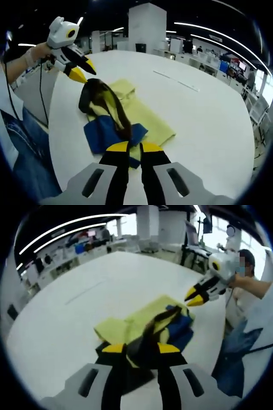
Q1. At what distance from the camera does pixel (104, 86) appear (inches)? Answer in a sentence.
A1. I'd say 7.8 inches.

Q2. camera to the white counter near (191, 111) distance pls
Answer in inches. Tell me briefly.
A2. Looks like 9.6 inches.

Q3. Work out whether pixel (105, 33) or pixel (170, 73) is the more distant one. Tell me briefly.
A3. Pixel (105, 33), I'd say.

